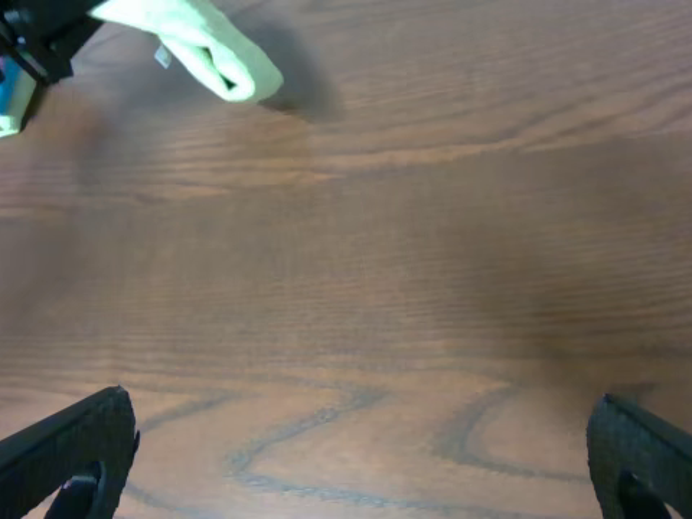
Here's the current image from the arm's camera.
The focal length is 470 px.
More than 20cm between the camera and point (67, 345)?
yep
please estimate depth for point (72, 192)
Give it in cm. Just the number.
47.5
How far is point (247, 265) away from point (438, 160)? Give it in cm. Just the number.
17.6
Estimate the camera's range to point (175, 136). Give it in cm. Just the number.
47.4
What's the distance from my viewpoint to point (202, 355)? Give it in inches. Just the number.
13.8
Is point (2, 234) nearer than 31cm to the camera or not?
nope
